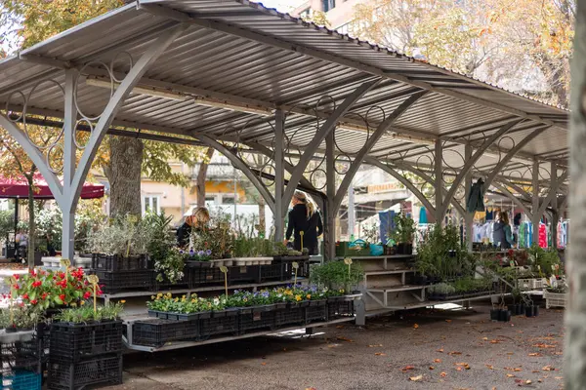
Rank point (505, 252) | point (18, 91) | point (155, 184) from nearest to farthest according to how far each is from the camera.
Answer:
point (18, 91), point (505, 252), point (155, 184)

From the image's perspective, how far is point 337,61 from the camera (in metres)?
8.55

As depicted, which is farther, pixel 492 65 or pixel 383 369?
pixel 492 65

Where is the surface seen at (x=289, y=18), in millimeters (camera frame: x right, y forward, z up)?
(-32, 6754, 1681)

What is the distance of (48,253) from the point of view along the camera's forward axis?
21141mm

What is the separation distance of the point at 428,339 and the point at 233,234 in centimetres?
310

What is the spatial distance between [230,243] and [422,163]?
10.1m

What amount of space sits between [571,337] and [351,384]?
5651mm

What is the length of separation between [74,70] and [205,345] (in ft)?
12.5

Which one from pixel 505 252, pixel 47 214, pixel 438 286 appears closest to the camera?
pixel 438 286

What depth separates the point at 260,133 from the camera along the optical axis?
41.8ft

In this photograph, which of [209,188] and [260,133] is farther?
[209,188]

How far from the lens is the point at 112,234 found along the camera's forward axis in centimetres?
753

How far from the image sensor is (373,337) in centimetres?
993

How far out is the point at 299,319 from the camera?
8852mm

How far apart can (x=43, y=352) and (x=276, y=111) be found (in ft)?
18.0

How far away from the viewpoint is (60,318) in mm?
6703

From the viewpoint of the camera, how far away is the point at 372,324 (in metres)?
11.4

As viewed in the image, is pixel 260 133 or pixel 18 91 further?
pixel 260 133

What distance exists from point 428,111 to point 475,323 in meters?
3.67

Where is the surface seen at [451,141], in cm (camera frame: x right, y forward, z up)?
(330, 1483, 111)

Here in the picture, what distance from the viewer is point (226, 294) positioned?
27.1ft

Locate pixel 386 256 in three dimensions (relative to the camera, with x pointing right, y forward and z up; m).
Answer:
(1.54, 11.73, -1.02)
